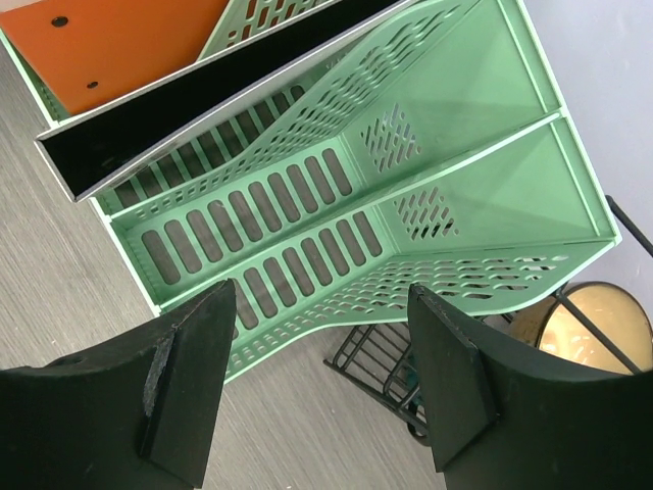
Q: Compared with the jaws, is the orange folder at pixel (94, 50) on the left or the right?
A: Left.
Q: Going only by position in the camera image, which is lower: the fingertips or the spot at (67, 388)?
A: The spot at (67, 388).
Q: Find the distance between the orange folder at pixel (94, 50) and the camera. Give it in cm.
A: Roughly 24.3 cm.
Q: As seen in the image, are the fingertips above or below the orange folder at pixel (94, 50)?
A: Below.
